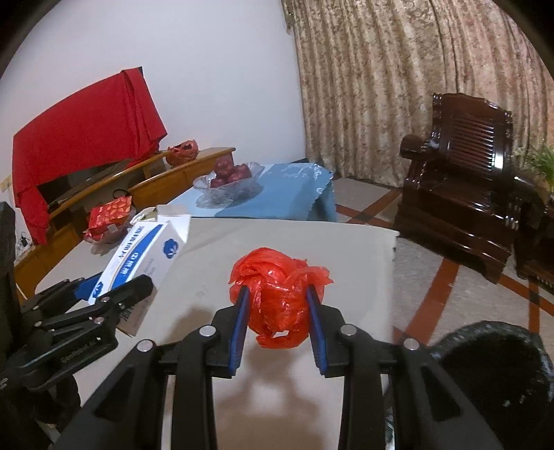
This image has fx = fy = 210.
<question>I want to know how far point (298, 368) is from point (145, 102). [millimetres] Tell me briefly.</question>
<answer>Point (145, 102) lies at a distance from point (298, 368) of about 1572 mm.</answer>
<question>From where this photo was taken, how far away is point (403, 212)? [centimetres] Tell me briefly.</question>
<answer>Relative to the camera, point (403, 212) sits at a depth of 113.4 cm.</answer>
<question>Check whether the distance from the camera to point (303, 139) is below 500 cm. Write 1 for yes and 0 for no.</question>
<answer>1</answer>
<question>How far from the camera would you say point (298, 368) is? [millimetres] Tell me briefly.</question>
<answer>Measured from the camera, point (298, 368) is 235 mm away.</answer>
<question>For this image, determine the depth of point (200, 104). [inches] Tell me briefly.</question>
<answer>The estimated depth of point (200, 104) from the camera is 59.1 in.</answer>
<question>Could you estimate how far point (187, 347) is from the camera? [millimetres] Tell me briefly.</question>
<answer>Relative to the camera, point (187, 347) sits at a depth of 65 mm.</answer>
